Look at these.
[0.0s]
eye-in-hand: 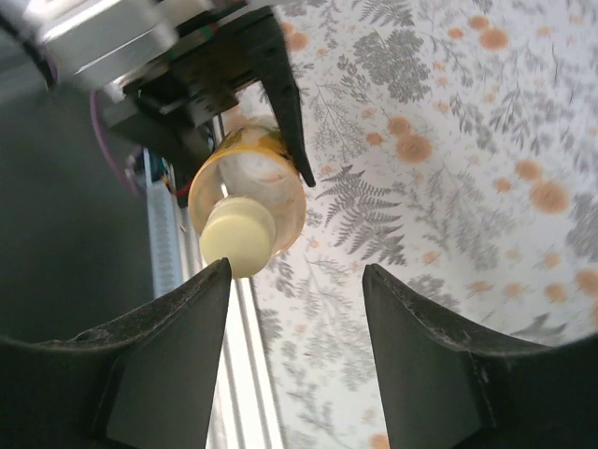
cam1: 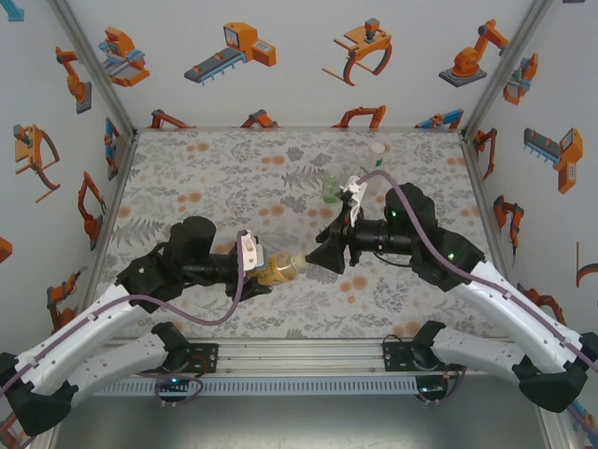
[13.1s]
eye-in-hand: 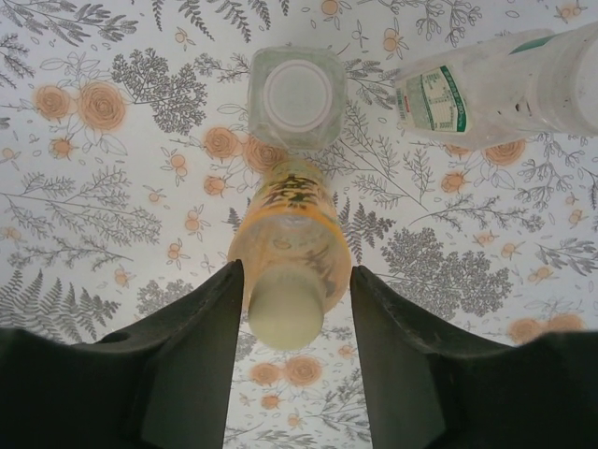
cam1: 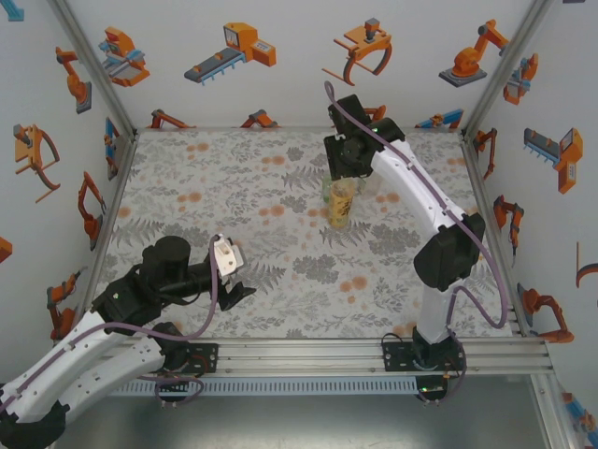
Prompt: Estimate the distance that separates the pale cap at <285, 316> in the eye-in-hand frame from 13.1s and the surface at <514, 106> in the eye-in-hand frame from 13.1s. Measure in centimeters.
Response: Approx. 12.2 centimeters

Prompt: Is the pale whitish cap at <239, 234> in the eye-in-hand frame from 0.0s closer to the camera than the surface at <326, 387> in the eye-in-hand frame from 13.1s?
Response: Yes

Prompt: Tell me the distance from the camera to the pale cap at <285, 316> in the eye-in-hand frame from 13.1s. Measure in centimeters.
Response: Approx. 13.7 centimeters

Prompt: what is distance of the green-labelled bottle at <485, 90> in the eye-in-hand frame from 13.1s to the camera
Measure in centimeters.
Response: Approx. 16.3 centimeters

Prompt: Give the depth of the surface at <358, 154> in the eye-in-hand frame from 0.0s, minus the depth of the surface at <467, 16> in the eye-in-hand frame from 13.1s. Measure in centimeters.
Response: 21.2 centimeters

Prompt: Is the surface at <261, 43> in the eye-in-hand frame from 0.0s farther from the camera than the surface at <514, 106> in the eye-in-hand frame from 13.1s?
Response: Yes

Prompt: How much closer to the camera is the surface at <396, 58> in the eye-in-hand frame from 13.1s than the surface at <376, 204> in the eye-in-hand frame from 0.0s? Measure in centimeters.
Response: 17.1 centimeters

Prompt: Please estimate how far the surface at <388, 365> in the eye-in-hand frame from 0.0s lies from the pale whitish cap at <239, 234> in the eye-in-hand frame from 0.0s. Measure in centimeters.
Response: Approx. 7.5 centimeters

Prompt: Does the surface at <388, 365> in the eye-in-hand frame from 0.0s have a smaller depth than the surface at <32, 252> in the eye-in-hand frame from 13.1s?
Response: Yes

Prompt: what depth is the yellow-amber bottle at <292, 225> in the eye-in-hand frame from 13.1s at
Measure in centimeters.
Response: Approx. 16.5 centimeters

